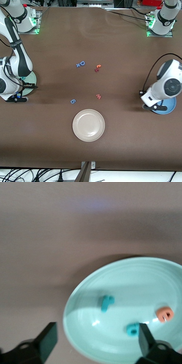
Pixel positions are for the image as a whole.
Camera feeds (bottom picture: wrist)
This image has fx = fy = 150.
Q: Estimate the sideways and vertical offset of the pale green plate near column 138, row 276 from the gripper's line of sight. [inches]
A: Right 2.0 inches and up 2.0 inches.
